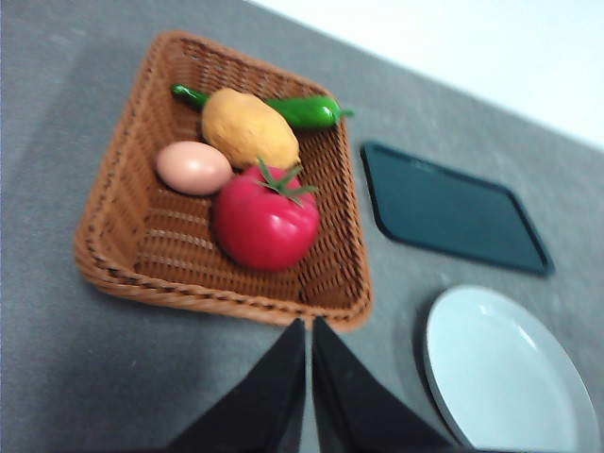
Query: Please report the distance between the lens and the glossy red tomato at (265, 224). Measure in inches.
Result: 11.6 in
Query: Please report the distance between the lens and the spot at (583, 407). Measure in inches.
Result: 16.1 in
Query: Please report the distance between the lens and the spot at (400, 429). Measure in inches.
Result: 2.8 in
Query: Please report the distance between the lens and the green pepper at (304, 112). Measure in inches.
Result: 16.7 in
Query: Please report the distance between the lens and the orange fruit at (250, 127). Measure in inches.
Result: 14.5 in
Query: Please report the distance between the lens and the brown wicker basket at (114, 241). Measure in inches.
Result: 10.9 in
